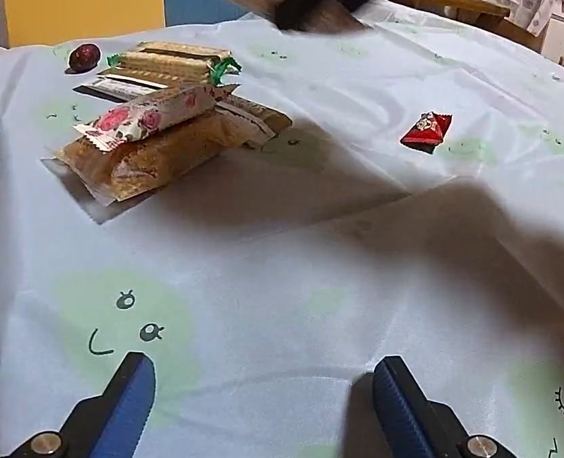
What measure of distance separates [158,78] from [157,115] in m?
0.117

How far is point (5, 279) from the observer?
14.1cm

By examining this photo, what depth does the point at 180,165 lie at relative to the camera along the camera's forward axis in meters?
0.196

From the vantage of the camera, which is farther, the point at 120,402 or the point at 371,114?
the point at 371,114

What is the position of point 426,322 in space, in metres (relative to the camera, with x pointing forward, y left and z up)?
(0.143, -0.053, -0.033)

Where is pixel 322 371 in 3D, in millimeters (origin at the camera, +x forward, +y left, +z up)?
(124, -13, -44)

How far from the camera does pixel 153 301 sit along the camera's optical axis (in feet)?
0.459

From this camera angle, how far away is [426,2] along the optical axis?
0.969 meters

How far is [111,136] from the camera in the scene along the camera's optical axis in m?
0.168

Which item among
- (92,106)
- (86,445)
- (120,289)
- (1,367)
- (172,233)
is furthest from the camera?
(92,106)

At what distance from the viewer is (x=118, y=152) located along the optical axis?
176mm

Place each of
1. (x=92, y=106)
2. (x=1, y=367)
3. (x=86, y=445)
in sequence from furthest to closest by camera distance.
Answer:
(x=92, y=106), (x=1, y=367), (x=86, y=445)

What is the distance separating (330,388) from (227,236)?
0.077 metres

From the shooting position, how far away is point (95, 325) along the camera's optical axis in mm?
129

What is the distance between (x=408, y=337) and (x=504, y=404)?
43mm

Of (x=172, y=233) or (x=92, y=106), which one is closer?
(x=172, y=233)

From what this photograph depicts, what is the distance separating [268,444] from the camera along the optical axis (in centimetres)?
10.4

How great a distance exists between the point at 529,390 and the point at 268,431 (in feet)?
0.308

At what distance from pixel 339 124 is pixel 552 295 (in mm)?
169

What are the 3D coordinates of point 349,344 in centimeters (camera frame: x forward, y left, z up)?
(13.3, -2.3, -3.8)

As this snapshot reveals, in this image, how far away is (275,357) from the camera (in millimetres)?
127

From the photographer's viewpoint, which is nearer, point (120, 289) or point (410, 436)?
point (410, 436)

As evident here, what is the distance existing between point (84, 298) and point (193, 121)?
103mm
